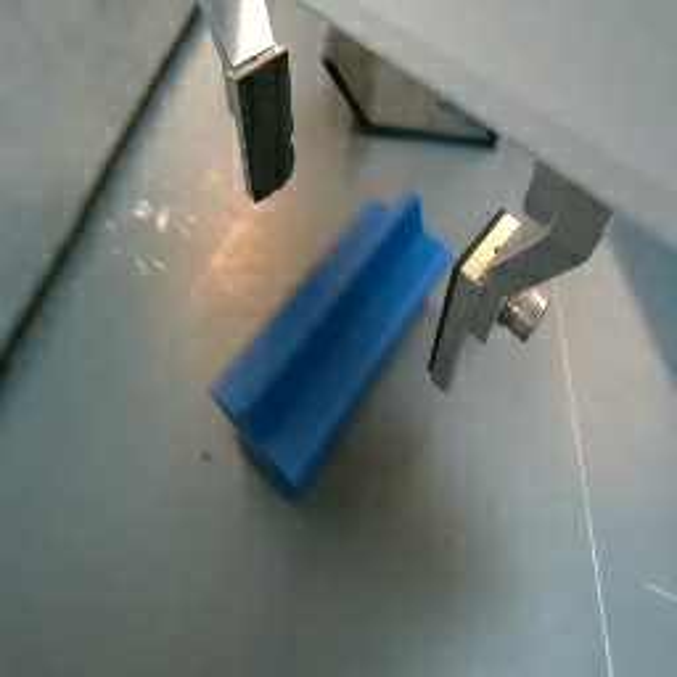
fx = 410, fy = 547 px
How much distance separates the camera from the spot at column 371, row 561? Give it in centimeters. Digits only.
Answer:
14.8
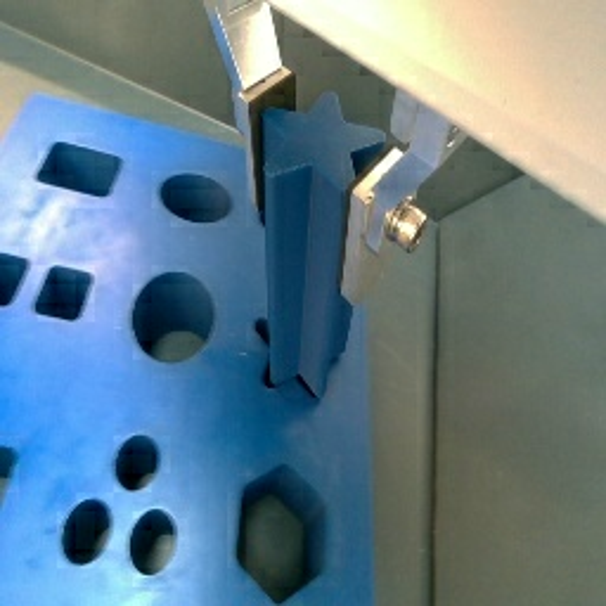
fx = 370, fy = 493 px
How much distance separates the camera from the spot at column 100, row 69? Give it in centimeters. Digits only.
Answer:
34.3
